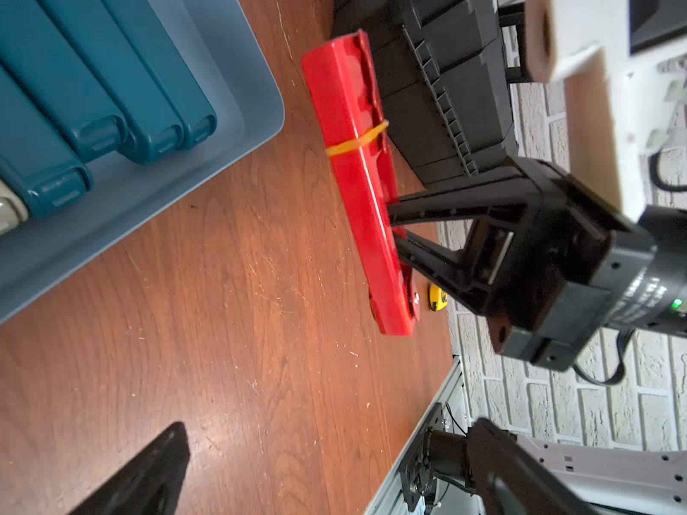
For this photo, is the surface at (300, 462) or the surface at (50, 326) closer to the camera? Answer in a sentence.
The surface at (50, 326) is closer.

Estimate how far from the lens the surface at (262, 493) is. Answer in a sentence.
Its depth is about 22.9 centimeters.

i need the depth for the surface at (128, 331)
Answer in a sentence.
It's about 16.5 centimeters away.

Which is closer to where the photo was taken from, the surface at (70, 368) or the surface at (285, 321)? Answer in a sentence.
It's the surface at (70, 368).

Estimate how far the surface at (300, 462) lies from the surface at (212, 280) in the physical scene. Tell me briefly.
18.3 centimeters or so.

